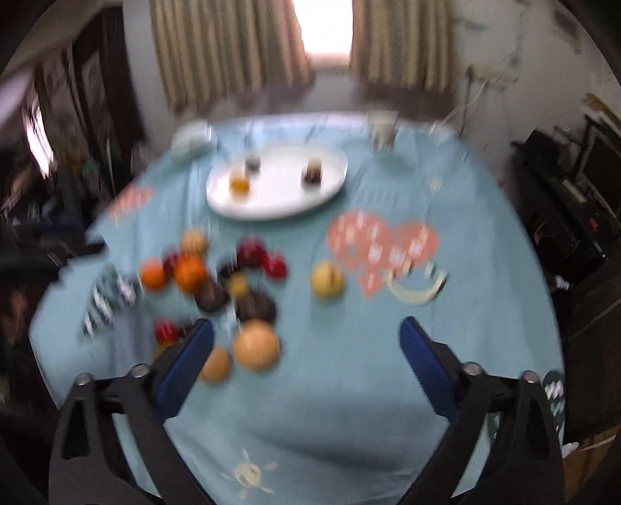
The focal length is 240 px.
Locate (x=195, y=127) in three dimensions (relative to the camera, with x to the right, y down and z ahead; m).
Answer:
(-0.299, -0.338, 0.524)

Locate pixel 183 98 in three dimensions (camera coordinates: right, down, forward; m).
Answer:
(-0.721, -0.901, 1.028)

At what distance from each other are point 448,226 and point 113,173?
6.746 feet

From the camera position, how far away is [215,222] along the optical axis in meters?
0.363

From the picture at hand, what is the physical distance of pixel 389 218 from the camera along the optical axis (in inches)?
12.94

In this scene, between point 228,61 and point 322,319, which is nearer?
point 322,319

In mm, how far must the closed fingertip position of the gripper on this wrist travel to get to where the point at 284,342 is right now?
116

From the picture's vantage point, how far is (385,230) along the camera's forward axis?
1.033 feet

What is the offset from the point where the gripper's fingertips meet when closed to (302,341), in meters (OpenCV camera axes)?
(-0.006, 0.051, 0.099)

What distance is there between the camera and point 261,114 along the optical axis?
44.22 inches

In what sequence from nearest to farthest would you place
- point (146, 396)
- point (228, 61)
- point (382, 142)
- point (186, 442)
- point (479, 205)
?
point (146, 396), point (186, 442), point (479, 205), point (382, 142), point (228, 61)

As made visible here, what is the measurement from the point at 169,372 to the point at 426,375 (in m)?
0.097

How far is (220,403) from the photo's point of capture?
0.185 m

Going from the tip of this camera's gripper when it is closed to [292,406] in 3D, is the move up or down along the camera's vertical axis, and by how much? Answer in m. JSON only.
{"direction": "down", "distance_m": 0.102}

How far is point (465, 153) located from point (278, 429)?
24.73 inches

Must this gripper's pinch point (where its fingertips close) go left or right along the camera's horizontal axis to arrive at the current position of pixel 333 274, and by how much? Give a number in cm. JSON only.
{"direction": "right", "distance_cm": 2.6}

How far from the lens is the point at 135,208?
16.99 inches

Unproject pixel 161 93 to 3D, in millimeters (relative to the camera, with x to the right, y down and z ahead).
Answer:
(-944, -1035, 1064)

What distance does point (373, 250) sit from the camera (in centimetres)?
29.5

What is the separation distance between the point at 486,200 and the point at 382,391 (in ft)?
1.173

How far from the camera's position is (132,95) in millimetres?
1035

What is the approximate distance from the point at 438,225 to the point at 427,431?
270mm

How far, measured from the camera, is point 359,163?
1.465 feet

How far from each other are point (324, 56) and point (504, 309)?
3.871ft

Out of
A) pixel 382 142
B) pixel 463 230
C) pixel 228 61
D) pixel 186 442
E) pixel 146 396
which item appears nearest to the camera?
pixel 146 396

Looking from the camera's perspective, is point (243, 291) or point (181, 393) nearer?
point (181, 393)

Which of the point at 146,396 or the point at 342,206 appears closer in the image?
the point at 146,396
